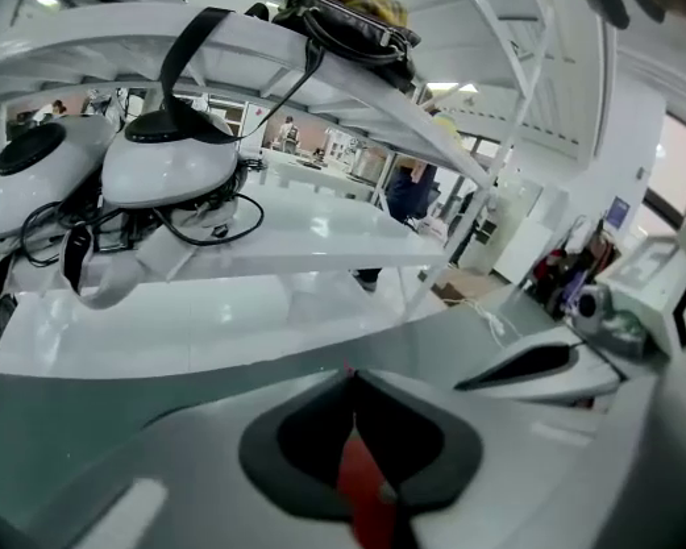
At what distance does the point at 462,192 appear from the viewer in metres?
3.744

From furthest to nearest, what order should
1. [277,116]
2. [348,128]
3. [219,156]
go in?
1. [277,116]
2. [348,128]
3. [219,156]

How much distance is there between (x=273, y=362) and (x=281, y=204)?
520 millimetres

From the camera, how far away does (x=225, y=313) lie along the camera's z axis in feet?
2.467

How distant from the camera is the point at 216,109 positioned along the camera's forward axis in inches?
123.25

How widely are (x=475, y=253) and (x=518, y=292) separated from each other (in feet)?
3.426

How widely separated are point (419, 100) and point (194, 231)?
124.7 centimetres

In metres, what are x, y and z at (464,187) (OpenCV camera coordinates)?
(2.640, -1.906, 3.711)

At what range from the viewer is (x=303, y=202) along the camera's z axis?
76.0cm

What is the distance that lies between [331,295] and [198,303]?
25.64 inches

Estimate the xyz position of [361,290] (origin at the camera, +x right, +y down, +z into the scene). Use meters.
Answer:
(0.116, 0.100, 1.236)

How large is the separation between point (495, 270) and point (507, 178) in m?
1.597

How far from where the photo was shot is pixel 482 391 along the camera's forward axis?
3.81 inches

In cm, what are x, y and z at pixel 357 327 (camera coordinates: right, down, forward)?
(7.1, 25.9, 95.4)

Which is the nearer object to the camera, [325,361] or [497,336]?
[325,361]

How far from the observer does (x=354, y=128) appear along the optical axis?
2.694ft

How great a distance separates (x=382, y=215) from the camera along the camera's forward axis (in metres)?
1.007

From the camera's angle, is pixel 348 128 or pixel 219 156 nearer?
pixel 219 156

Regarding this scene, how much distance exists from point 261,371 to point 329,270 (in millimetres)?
357

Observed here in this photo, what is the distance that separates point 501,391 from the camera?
0.089 m

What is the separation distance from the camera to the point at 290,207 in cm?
66.3

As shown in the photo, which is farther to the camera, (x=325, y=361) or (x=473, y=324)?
(x=473, y=324)

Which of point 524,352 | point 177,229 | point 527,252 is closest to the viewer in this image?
point 524,352
